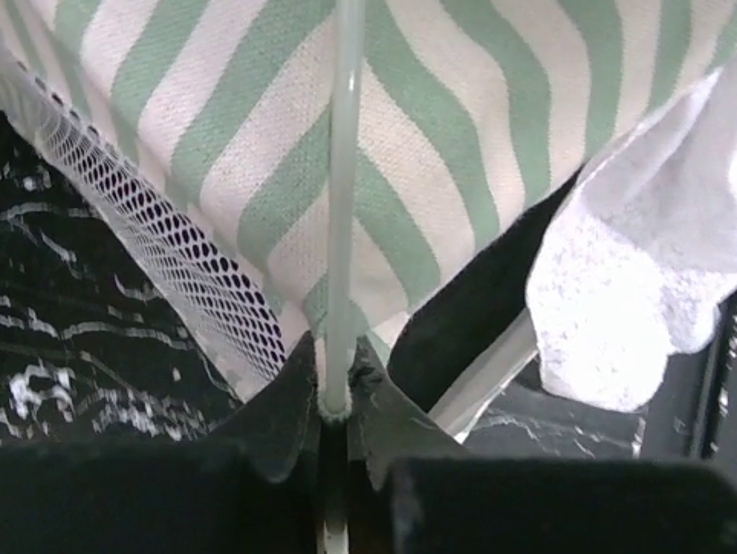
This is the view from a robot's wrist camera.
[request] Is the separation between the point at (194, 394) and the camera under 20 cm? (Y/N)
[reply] N
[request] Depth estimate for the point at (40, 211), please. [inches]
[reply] 15.1 in
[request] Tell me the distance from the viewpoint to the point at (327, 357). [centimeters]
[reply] 11.9 cm
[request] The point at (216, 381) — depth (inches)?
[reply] 14.7 in
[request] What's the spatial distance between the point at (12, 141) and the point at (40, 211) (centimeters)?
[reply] 5.3 cm
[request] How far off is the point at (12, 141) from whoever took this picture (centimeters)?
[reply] 38.8 cm
